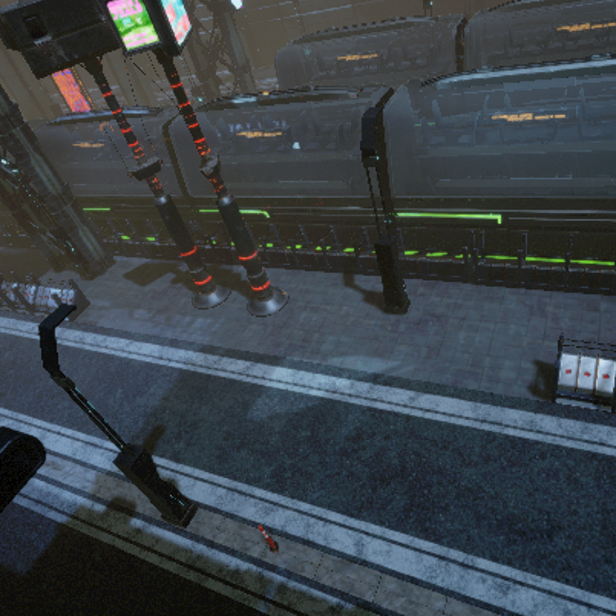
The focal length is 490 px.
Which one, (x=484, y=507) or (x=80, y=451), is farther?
(x=80, y=451)

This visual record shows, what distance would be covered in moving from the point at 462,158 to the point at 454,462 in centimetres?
1045

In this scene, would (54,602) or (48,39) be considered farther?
(48,39)

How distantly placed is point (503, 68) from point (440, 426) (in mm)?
9556

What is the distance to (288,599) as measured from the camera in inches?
365

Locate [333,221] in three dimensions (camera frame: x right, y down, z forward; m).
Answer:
(0.93, -3.01, 17.27)

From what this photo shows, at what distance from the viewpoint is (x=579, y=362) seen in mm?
10655

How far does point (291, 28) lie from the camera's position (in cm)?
3825

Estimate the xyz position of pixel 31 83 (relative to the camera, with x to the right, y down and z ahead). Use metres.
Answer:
(-20.44, -16.63, 38.34)

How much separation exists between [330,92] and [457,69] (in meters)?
6.63

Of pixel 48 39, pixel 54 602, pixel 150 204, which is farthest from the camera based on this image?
pixel 150 204

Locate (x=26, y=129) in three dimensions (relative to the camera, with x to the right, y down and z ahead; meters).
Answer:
(-9.79, -6.23, 18.04)

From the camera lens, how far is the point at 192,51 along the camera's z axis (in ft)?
91.4

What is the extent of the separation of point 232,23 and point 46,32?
673 inches

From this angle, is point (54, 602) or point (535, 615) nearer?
point (535, 615)

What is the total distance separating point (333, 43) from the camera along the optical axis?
37.8 metres

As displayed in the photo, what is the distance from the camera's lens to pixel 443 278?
14.9 m

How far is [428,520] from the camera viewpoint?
31.6 feet

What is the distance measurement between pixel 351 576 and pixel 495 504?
3.17 meters

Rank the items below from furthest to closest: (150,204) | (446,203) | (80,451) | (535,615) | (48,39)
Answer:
(150,204)
(446,203)
(80,451)
(48,39)
(535,615)

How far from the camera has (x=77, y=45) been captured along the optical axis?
484 inches

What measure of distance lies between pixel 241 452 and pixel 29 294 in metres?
13.1

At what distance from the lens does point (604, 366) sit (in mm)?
10423
